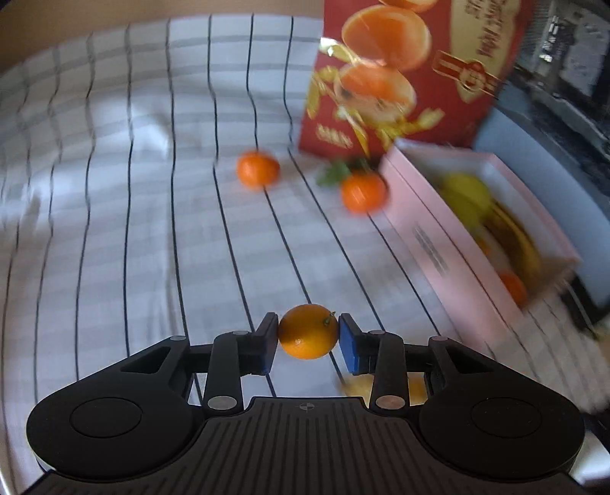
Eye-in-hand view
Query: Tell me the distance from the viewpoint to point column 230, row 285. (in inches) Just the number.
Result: 8.4
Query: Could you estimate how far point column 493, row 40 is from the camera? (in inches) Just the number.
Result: 8.1
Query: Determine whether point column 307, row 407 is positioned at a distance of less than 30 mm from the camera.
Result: No.
